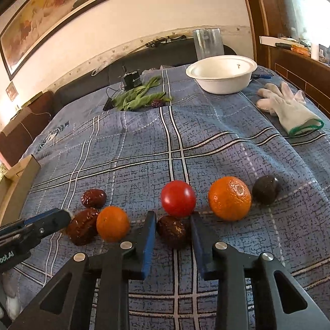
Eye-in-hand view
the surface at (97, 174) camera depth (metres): 0.20
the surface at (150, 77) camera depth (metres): 0.49
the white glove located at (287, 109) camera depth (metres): 0.17
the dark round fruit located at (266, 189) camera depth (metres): 0.11
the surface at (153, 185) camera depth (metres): 0.16
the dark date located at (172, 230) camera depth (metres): 0.11
